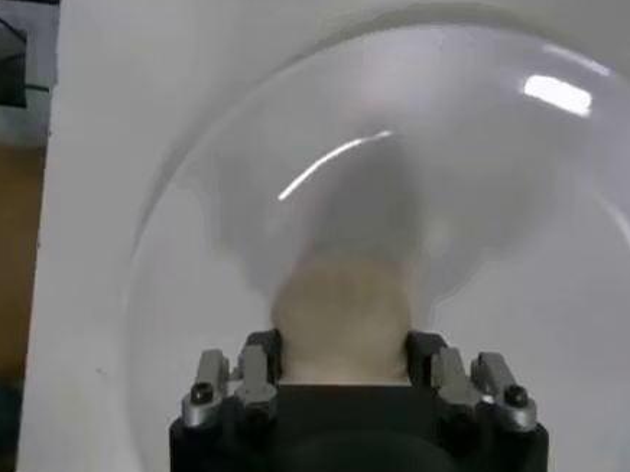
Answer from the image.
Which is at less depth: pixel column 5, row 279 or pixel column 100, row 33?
Pixel column 100, row 33.
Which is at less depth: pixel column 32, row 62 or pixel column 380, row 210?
Pixel column 380, row 210.
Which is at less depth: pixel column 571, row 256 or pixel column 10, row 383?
Pixel column 571, row 256.
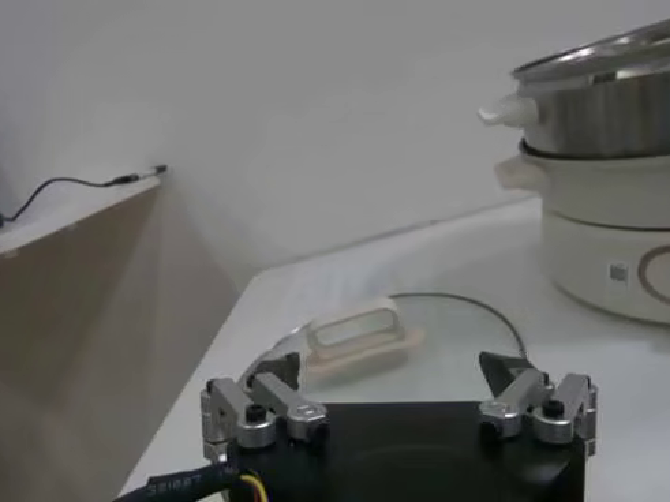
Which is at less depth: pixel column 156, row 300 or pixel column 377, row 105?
Pixel column 377, row 105.
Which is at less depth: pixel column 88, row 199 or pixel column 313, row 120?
Pixel column 88, row 199.
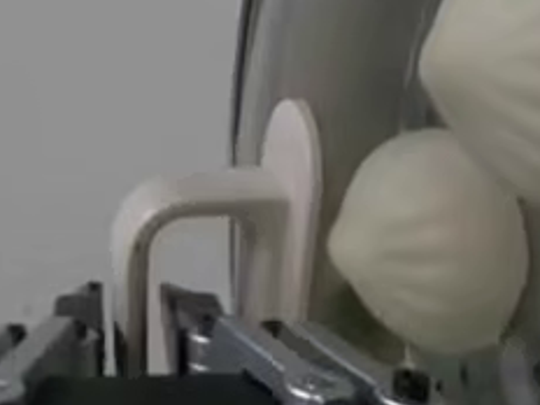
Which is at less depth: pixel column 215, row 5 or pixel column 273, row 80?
Pixel column 273, row 80.
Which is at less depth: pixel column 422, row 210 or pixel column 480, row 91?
Pixel column 480, row 91.
